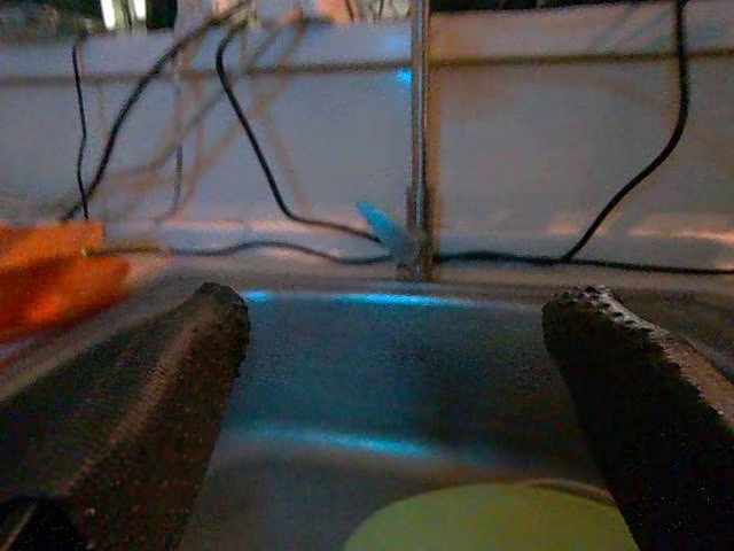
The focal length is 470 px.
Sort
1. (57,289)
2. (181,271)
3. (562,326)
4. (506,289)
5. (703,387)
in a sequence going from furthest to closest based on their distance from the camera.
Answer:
(181,271)
(506,289)
(57,289)
(562,326)
(703,387)

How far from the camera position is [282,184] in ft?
1.618

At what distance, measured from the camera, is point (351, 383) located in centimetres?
44.4

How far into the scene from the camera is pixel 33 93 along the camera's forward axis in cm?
50.6

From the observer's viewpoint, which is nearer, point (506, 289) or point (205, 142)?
point (506, 289)

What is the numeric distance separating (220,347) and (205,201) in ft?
1.557

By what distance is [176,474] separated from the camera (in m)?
0.067

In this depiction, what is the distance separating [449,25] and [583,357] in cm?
38.5

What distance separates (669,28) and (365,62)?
0.822 ft

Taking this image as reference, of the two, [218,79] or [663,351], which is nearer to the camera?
[663,351]

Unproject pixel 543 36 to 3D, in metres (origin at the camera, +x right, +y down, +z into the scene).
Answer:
(0.149, -0.197, 0.389)

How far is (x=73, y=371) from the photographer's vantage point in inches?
13.01

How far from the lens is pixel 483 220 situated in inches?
18.82

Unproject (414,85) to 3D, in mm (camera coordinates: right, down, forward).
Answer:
(40, -156, 391)

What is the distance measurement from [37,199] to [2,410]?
14.35 inches

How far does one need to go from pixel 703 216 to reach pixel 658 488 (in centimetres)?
45.6

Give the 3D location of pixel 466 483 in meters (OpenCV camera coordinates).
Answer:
(0.090, 0.194, 0.416)

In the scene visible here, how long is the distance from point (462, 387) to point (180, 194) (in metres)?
0.370

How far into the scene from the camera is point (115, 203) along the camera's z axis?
534 mm

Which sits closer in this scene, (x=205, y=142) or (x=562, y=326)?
(x=562, y=326)

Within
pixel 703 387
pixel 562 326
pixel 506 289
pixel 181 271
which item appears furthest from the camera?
pixel 181 271

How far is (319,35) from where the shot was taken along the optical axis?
1.376 ft

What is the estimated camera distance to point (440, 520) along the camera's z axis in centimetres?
31.4
